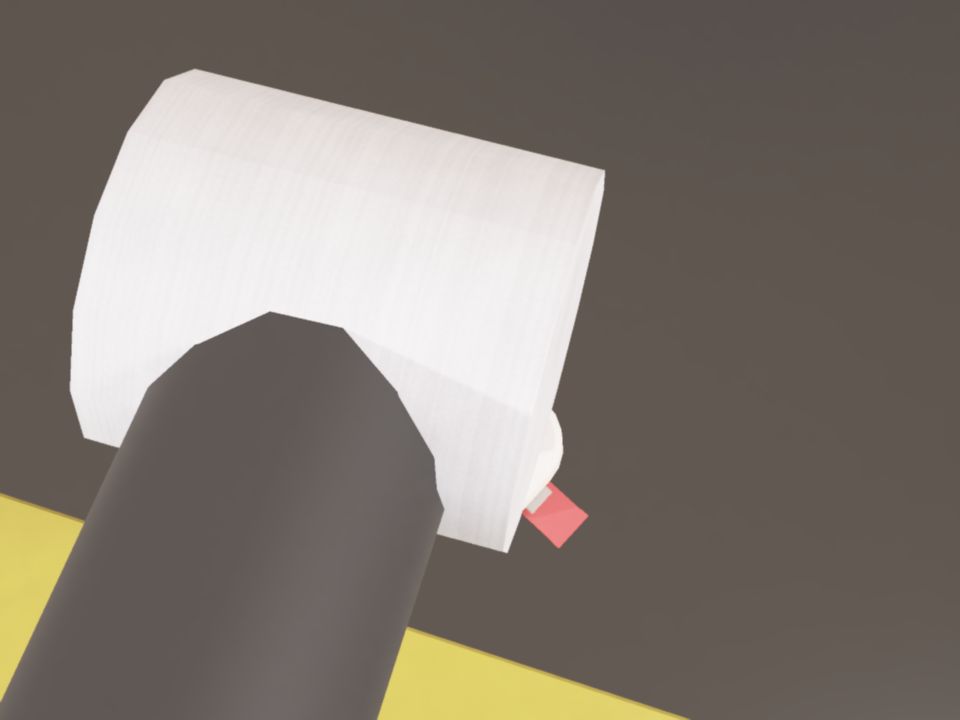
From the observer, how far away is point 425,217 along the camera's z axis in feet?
1.207

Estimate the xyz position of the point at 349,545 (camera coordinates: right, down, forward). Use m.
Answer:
(-0.028, 0.040, 0.342)

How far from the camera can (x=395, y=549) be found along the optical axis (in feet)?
1.159

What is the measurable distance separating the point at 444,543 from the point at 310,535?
4.900 ft

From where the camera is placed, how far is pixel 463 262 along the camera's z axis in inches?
14.33

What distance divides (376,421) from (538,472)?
0.629 ft

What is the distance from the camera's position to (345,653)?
1.100 feet

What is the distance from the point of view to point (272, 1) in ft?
6.814

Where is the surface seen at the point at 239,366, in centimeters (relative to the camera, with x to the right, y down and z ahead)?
(-5.4, 0.1, 35.7)

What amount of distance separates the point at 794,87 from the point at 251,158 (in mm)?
1747

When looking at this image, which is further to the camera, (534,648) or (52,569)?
(534,648)

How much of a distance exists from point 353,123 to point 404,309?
57 mm

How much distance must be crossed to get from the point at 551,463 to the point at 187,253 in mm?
208

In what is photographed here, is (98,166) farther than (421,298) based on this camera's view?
Yes

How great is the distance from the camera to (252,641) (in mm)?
321

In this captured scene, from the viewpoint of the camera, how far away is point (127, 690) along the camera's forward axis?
1.022ft

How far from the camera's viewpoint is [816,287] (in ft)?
6.351

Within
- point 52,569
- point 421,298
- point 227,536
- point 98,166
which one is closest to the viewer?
point 227,536

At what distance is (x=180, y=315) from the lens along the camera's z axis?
1.206 ft

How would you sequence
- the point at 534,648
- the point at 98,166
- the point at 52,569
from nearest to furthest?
the point at 52,569, the point at 534,648, the point at 98,166

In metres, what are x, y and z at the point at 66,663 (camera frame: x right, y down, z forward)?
(-0.083, 0.061, 0.320)

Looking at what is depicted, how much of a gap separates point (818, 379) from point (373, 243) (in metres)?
1.587
